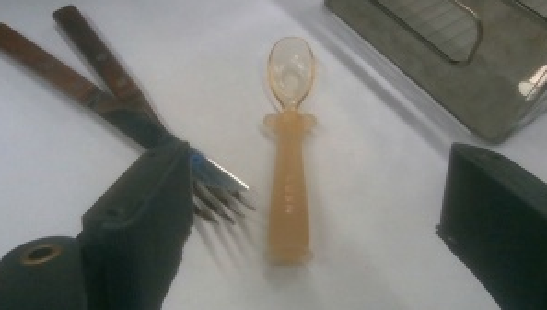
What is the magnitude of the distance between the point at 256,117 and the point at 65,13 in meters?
0.153

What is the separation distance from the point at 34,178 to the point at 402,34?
210mm

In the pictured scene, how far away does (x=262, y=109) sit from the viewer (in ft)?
0.742

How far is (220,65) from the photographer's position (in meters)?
0.245

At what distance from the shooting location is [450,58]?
0.199 meters

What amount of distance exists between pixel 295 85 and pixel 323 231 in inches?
3.56

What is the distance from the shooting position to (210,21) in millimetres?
268

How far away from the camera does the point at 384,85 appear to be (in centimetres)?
23.4

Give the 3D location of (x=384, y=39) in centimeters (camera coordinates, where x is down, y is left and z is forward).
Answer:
(-6.9, -6.6, 23.6)

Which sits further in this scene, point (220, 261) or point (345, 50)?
point (345, 50)

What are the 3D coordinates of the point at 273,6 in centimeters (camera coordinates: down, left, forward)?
(-10.3, 0.0, 27.5)

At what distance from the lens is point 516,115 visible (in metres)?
0.187

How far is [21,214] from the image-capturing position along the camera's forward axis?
193 millimetres

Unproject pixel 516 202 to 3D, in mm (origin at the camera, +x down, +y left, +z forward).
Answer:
(9, -45, 74)

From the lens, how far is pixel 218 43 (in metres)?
0.256

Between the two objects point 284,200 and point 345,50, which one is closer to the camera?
point 284,200

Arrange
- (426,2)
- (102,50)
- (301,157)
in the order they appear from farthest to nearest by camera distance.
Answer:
(426,2) → (102,50) → (301,157)

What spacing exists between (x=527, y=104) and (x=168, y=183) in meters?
0.172

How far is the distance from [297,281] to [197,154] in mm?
79

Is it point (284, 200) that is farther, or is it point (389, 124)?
point (389, 124)

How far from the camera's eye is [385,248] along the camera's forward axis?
0.182m

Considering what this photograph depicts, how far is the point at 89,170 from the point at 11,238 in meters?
0.045

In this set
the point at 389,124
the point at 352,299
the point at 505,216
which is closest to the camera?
the point at 505,216
